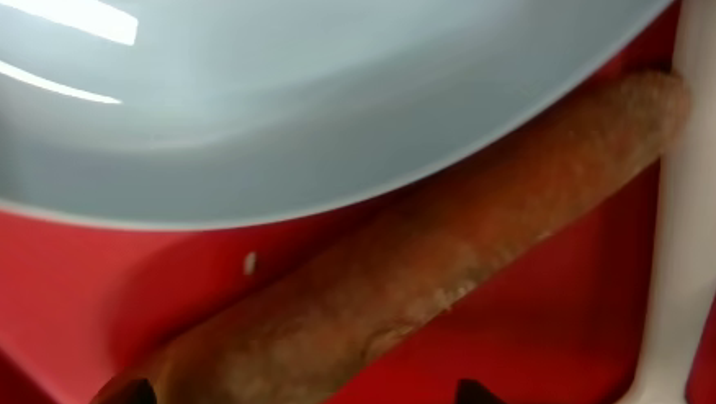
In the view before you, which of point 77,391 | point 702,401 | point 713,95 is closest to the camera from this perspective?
point 713,95

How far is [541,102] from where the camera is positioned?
0.339 feet

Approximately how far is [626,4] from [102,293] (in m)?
0.127

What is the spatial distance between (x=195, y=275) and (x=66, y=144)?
4.1 cm

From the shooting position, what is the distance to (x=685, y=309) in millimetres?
132

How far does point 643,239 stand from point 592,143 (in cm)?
3.9

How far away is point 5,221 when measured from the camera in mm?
111

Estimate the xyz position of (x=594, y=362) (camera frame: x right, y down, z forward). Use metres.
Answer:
(0.063, 0.043, 0.147)

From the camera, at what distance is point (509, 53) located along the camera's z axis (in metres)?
0.108

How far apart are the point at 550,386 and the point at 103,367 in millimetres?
121

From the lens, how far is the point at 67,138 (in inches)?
3.93

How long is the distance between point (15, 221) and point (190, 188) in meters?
0.045

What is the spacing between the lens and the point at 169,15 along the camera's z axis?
0.095 m

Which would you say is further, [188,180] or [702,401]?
[702,401]

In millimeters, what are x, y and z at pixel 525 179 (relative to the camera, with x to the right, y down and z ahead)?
(32, -4, 105)

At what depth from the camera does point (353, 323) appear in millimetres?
105

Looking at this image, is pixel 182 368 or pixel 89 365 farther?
pixel 89 365

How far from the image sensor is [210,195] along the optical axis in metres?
0.101

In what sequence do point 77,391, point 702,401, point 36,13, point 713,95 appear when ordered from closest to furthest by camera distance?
1. point 36,13
2. point 713,95
3. point 77,391
4. point 702,401

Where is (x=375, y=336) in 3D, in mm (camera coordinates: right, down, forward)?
(3, 27, 107)

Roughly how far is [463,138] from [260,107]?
40 millimetres

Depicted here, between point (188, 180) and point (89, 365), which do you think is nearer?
point (188, 180)

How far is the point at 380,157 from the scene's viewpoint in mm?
107
